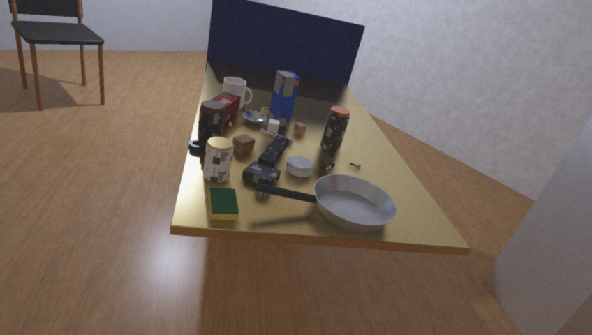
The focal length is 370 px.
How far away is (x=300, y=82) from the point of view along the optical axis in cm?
203.0

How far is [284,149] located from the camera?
1288 millimetres

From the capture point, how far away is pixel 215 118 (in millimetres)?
1192

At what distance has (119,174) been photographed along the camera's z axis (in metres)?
2.02

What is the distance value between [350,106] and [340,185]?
0.82 m

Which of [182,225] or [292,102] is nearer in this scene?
[182,225]

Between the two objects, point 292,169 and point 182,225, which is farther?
point 292,169

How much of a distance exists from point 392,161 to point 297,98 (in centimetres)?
61.4

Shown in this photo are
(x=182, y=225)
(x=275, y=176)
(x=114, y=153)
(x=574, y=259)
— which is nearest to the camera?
(x=182, y=225)

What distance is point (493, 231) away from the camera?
92.65 inches

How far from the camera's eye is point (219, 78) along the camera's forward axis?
180.0cm

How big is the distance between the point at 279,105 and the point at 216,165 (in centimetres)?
48.8

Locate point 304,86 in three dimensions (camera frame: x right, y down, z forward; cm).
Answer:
(4.3, -42.7, 197.9)

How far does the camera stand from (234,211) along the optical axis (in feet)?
2.97

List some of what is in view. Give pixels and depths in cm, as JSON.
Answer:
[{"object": "block", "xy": [273, 125], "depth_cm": 138.4}, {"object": "can", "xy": [299, 166], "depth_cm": 115.1}, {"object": "bowl", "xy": [254, 117], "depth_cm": 147.5}]

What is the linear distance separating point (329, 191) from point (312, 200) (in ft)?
0.44

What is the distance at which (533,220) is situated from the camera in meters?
1.67

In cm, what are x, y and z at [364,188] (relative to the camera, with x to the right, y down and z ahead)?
(20.8, 6.5, 114.2)
